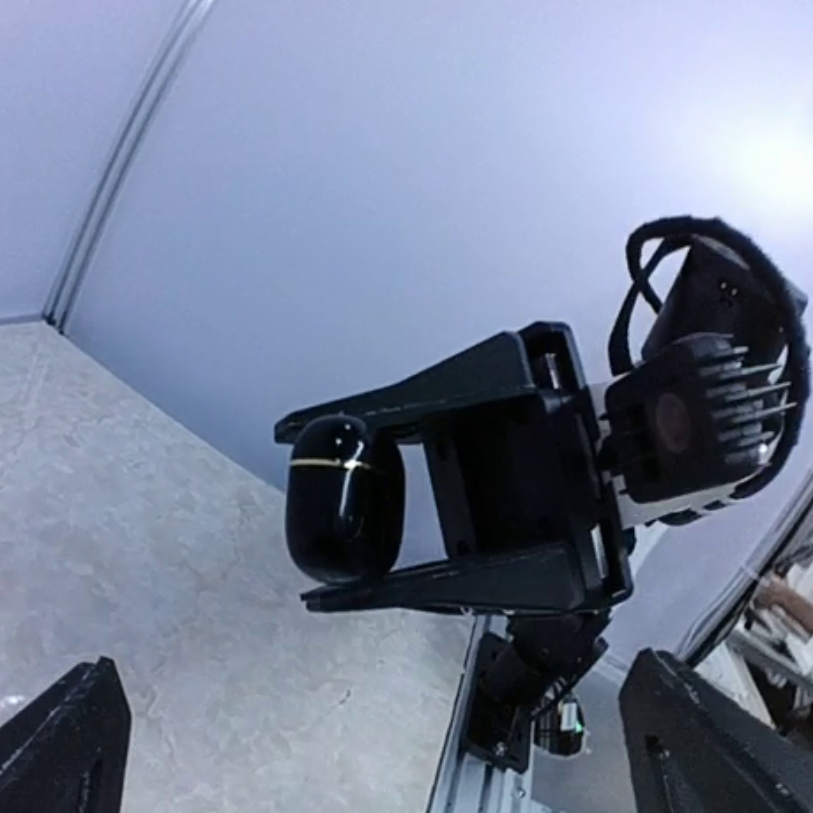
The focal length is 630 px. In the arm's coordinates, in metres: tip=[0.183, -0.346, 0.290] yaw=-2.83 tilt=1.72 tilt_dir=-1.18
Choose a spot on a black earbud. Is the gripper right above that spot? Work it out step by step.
Black earbud: pixel (345, 520)
Going straight down, the gripper lands: below the picture
Error right in the picture ~ -0.008 m
Error up in the picture ~ 0.050 m
Picture right, in the arm's axes = (cos(yaw), sin(yaw)) = (cos(-2.83), sin(-2.83)) = (-0.952, -0.307)
Picture up, in the arm's axes = (-sin(yaw), cos(yaw)) = (0.307, -0.952)
Move = error right * picture right + error up * picture up = -0.008 * (-0.952, -0.307) + 0.050 * (0.307, -0.952) = (0.023, -0.045) m
Target = tip + move = (0.183, -0.346) + (0.023, -0.045) = (0.206, -0.391) m
Distance to move = sqrt(0.023**2 + (-0.045)**2) = 0.051 m
Lined up (within 0.02 m)? 0.051 >= 0.02, so no
